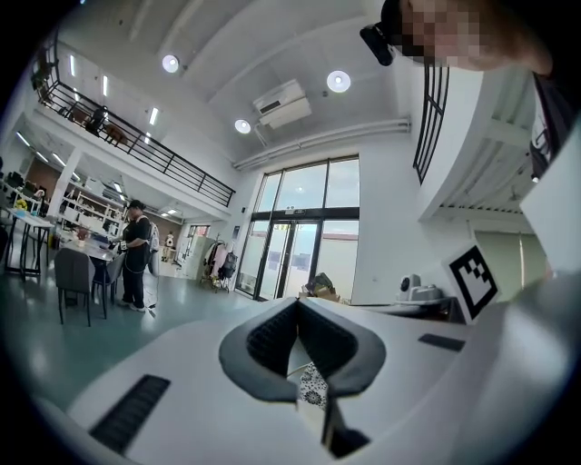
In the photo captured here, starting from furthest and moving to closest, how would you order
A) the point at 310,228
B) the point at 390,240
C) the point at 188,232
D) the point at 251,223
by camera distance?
the point at 188,232
the point at 251,223
the point at 310,228
the point at 390,240

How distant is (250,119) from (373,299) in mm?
6139

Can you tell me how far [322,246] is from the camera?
10.519ft

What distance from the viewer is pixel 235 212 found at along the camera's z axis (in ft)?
15.505

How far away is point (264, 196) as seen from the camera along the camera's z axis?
4.718m

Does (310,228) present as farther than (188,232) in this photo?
No

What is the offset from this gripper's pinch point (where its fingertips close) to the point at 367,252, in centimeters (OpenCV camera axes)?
(141.4, 33.9, 229.1)

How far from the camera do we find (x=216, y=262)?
144.03 inches

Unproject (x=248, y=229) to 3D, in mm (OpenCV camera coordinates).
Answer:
(-1479, -70, 4486)

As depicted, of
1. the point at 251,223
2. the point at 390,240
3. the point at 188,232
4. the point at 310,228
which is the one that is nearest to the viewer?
the point at 390,240

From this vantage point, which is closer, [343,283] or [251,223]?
[343,283]

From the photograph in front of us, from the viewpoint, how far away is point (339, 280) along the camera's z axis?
2792 millimetres

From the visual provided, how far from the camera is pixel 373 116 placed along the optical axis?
291.6cm

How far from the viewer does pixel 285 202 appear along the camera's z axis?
13.610ft

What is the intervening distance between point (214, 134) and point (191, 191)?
2.350 metres

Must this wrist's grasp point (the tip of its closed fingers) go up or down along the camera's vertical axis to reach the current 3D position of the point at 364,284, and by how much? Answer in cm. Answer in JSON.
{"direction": "down", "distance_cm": 92.8}

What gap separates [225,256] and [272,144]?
424.2 centimetres

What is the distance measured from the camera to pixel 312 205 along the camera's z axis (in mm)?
3620

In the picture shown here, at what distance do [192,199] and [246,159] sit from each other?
2436mm

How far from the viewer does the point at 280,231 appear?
391.7cm

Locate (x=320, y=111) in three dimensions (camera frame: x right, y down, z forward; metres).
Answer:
(0.867, -3.647, 3.325)

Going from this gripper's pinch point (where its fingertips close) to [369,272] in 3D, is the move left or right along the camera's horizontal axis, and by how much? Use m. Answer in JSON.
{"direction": "right", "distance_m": 1.406}

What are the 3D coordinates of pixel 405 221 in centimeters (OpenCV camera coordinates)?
(215.1, -19.5, 217.5)

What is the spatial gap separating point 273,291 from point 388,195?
3.552 metres

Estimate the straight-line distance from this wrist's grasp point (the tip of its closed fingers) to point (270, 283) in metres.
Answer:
3.766

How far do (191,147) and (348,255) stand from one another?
18.643 feet
